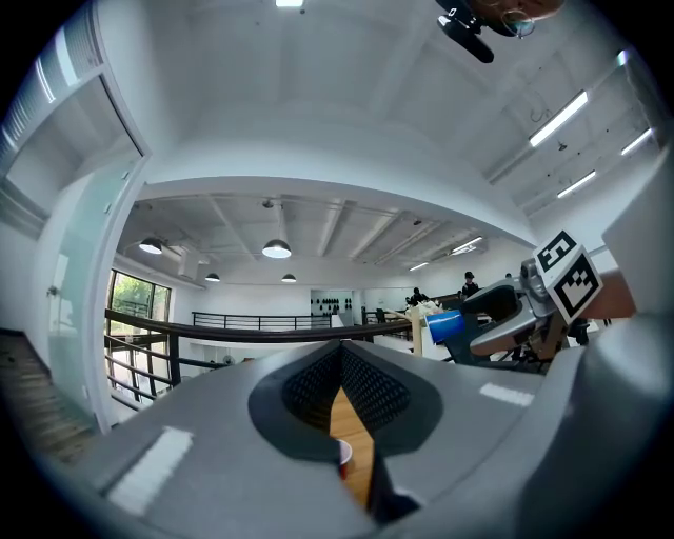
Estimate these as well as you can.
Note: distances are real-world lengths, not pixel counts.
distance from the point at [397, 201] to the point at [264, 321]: 6.20m
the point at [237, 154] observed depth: 1.11m
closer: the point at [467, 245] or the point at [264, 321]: the point at [467, 245]
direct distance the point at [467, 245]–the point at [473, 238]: 0.43m
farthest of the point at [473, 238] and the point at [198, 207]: the point at [473, 238]
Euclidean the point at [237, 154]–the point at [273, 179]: 0.48m
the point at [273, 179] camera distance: 1.15m
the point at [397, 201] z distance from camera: 1.49m
